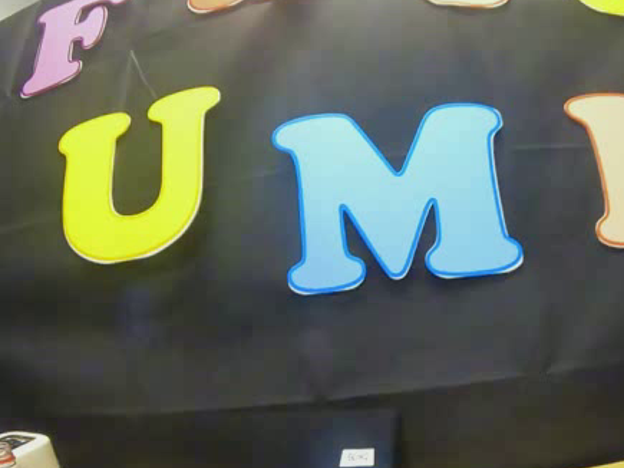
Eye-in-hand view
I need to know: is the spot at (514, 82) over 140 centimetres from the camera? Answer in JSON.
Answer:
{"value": false}
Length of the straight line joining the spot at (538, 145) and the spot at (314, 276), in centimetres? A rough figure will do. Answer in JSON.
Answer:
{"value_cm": 41}
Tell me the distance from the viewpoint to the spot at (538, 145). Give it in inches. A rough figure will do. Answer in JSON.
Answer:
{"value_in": 25}
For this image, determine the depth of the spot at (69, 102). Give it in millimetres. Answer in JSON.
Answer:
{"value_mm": 799}
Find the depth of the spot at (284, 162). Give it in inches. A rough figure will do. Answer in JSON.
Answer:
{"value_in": 27}
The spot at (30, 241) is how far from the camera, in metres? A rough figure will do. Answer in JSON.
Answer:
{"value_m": 0.75}
